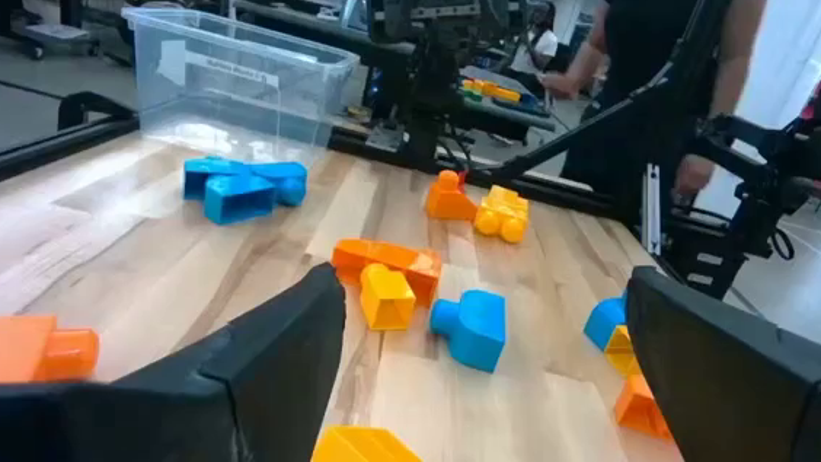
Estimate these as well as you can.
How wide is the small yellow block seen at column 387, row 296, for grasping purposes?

4.4 centimetres

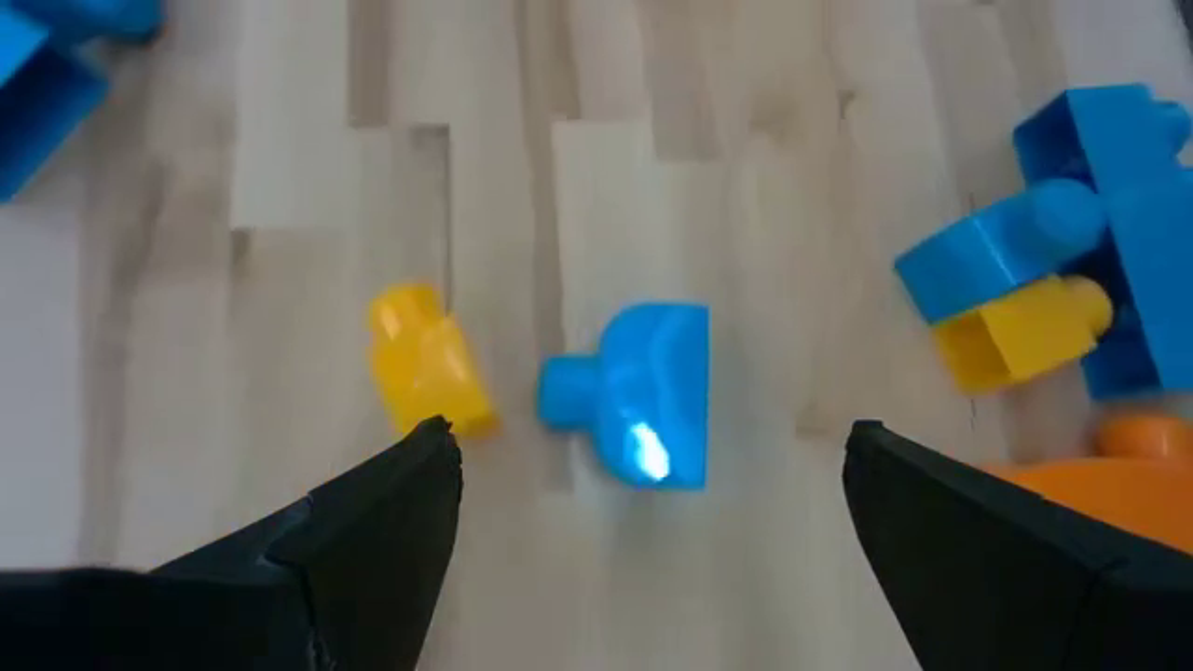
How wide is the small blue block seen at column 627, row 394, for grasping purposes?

5.8 centimetres

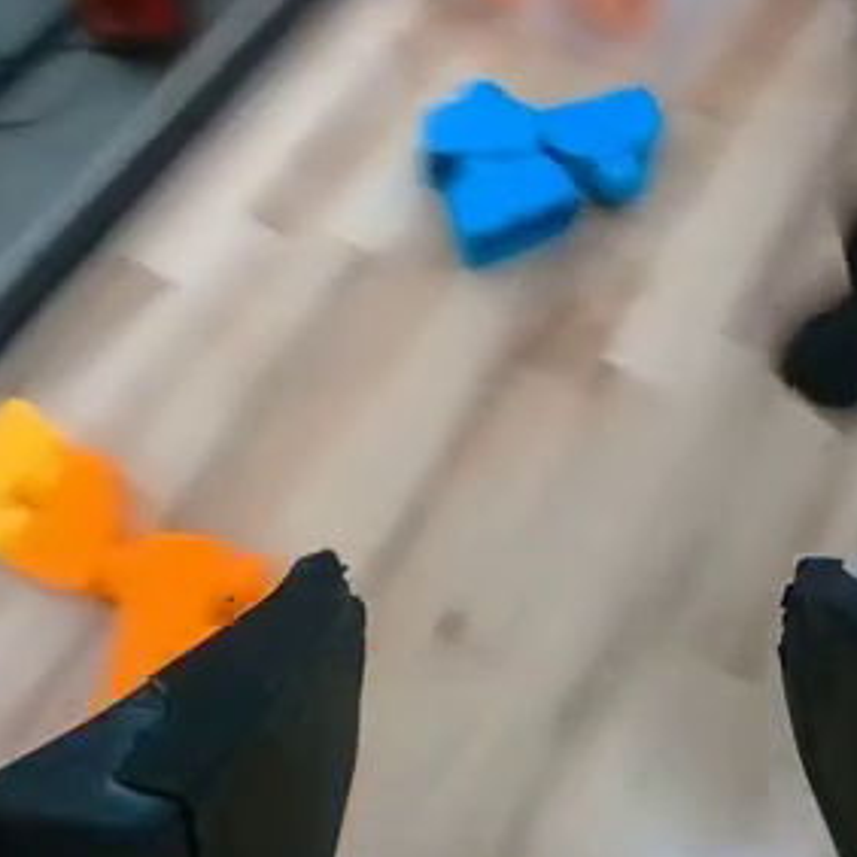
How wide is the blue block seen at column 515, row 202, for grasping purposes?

6.8 centimetres

